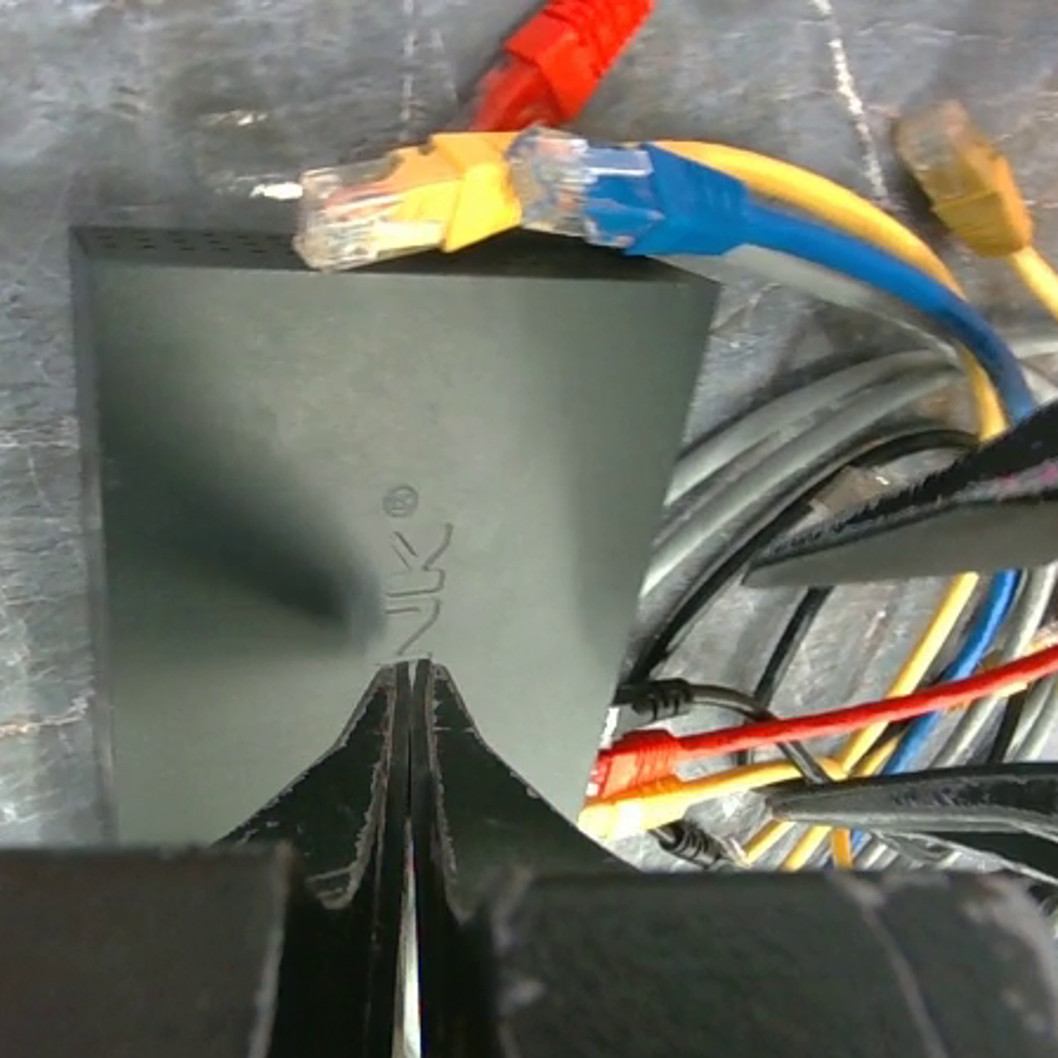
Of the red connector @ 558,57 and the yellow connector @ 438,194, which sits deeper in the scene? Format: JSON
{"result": "red connector"}
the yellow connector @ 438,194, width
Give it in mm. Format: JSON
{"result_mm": 14}
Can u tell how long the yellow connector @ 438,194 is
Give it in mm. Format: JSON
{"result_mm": 29}
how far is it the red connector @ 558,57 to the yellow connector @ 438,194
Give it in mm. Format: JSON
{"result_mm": 40}
